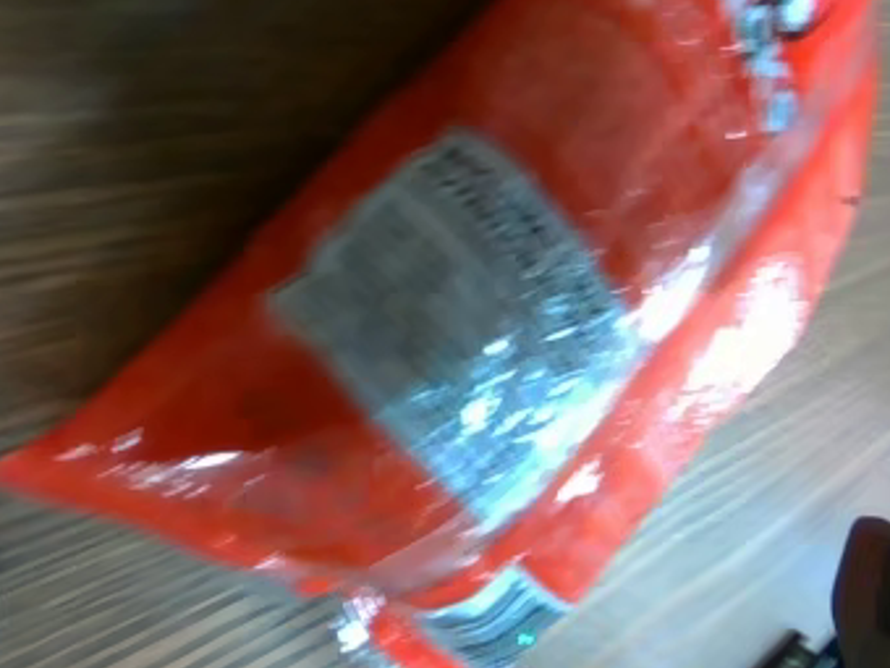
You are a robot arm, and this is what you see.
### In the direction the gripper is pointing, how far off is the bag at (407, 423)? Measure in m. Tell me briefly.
Close to 0.006 m.

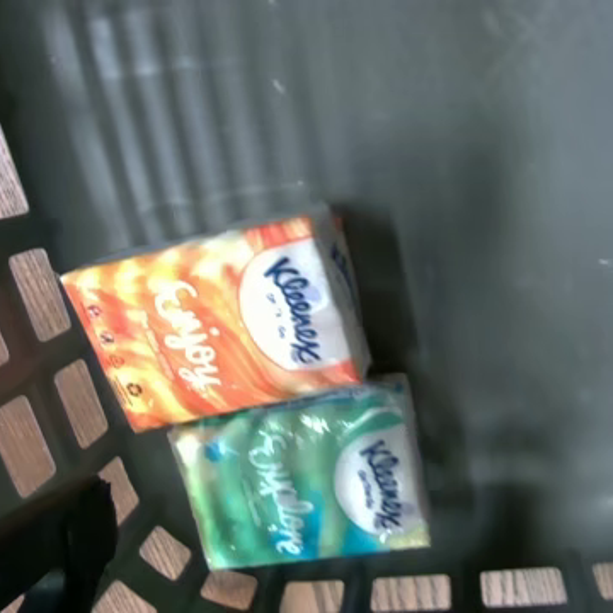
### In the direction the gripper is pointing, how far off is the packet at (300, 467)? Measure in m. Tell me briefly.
Close to 0.056 m.

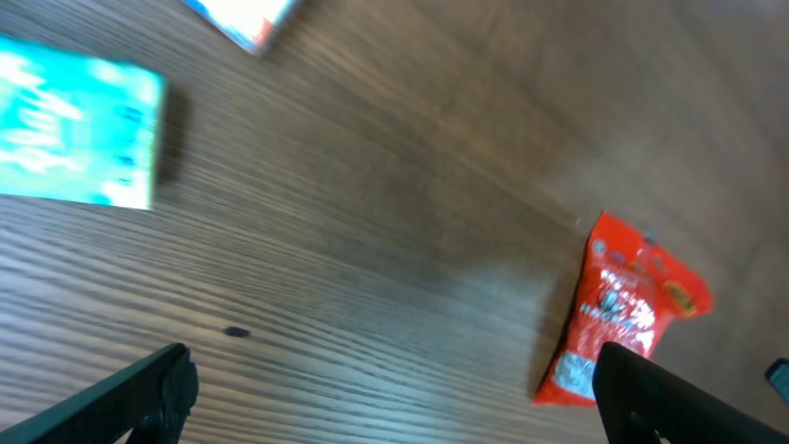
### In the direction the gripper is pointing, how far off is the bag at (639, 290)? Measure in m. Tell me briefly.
Close to 0.186 m.

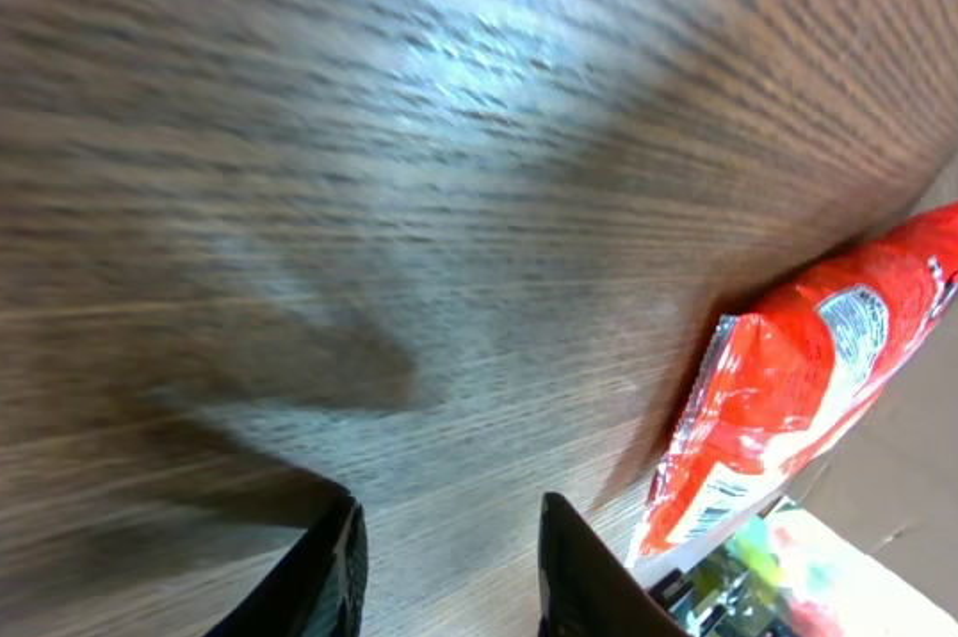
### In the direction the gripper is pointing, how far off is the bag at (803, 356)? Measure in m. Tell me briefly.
Close to 0.062 m.

